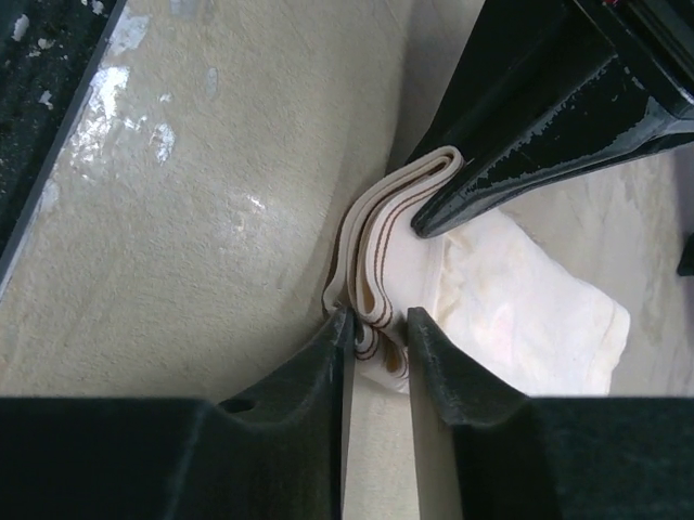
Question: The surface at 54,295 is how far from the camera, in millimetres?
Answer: 107 millimetres.

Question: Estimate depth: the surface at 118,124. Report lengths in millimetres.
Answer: 114 millimetres.

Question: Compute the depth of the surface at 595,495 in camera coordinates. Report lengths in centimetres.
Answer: 2.9 centimetres.

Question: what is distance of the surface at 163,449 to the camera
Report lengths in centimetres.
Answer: 3.3 centimetres.

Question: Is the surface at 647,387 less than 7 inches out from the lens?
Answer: No.

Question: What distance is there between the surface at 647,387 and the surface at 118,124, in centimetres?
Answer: 44.7 centimetres.

